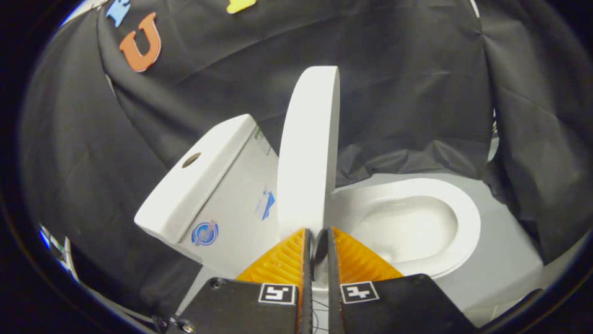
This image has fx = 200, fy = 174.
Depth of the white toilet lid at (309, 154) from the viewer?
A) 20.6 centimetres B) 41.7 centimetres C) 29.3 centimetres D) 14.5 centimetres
D
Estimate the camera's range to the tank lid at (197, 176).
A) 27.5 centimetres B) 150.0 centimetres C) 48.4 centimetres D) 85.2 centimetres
A
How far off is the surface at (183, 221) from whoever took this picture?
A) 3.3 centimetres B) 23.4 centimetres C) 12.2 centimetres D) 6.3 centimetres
B
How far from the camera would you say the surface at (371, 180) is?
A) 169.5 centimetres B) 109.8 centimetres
B
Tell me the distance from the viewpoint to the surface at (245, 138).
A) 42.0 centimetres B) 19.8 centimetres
A
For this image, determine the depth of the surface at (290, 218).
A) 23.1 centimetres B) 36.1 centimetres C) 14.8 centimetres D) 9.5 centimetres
C
